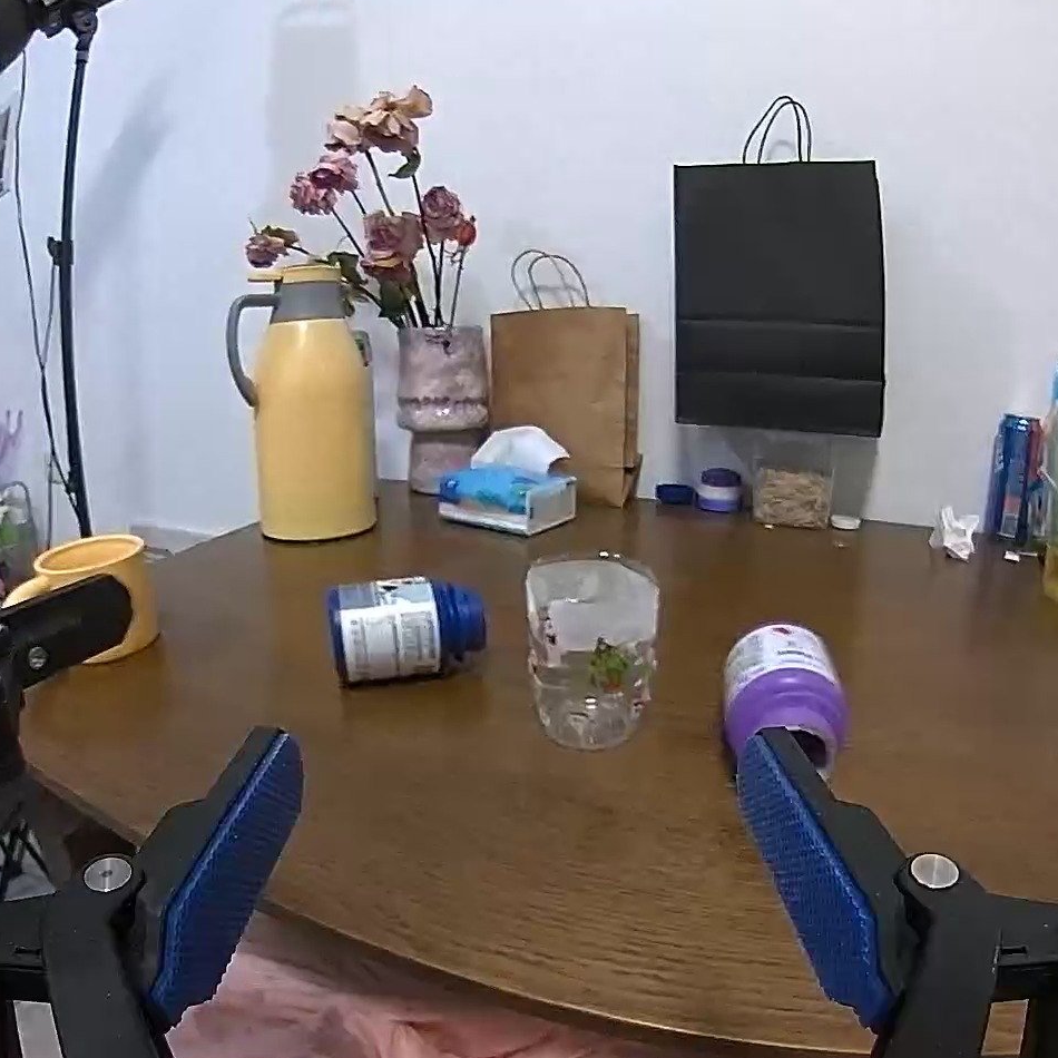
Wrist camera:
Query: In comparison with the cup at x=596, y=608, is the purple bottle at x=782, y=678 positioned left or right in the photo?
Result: Right.
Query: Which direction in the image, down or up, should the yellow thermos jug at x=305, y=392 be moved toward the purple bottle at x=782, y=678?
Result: Down.
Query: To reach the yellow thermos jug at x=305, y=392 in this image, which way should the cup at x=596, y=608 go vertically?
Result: Up.
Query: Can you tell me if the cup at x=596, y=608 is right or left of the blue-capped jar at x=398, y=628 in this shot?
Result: Right.
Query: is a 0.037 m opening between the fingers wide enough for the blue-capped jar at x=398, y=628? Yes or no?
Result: No.
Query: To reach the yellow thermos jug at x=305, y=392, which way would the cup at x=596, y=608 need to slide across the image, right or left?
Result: Left.
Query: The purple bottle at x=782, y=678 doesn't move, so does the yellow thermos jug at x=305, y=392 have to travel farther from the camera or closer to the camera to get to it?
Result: Closer.
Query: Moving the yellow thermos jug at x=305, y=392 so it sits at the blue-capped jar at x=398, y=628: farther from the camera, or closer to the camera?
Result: Closer.
